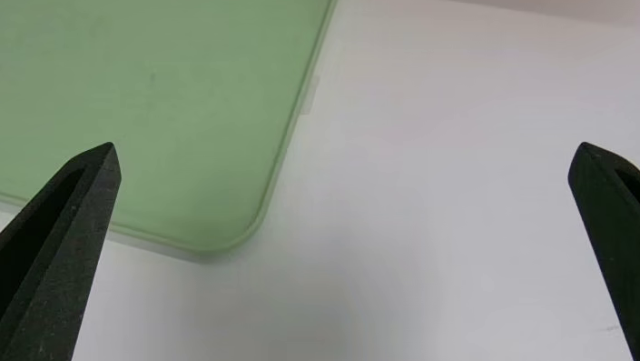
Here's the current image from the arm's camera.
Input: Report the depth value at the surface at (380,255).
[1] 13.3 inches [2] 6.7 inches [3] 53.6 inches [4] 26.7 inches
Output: [1] 13.3 inches
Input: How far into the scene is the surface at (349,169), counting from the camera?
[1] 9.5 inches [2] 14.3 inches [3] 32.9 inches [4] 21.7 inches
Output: [2] 14.3 inches
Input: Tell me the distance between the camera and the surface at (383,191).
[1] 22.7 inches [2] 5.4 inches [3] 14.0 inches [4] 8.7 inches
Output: [3] 14.0 inches
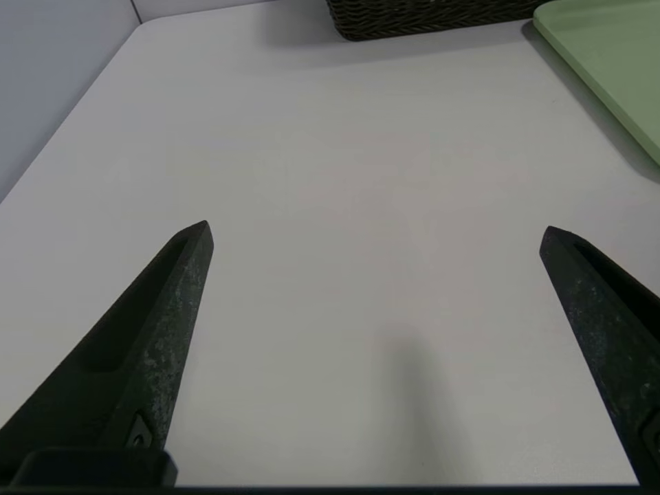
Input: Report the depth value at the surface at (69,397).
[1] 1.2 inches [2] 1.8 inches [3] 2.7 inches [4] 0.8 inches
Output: [3] 2.7 inches
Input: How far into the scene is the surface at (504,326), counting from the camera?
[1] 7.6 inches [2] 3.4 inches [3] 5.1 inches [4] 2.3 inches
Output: [1] 7.6 inches
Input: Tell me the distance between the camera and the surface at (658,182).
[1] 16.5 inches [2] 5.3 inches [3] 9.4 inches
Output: [3] 9.4 inches
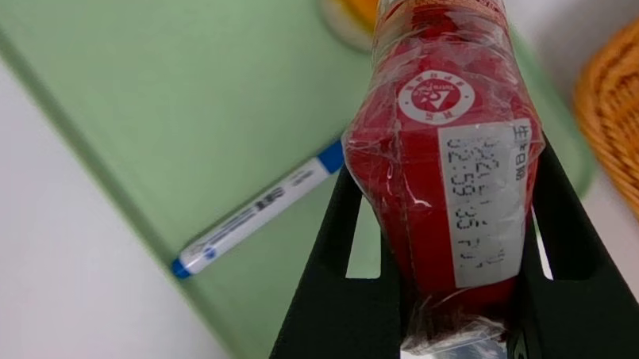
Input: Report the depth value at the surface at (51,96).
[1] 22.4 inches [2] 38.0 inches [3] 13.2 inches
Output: [3] 13.2 inches
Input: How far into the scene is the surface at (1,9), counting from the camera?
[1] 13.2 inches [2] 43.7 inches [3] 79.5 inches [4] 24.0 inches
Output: [1] 13.2 inches
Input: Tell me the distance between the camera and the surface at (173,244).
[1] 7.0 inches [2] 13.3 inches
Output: [2] 13.3 inches
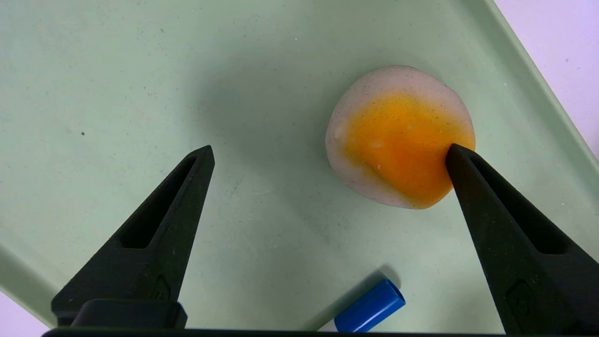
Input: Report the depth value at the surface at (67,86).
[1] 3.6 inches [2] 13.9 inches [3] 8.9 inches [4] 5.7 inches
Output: [4] 5.7 inches
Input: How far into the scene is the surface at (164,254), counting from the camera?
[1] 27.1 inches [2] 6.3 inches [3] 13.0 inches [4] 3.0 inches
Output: [4] 3.0 inches
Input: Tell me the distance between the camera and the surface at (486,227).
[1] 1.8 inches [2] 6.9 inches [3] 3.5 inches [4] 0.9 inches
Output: [3] 3.5 inches
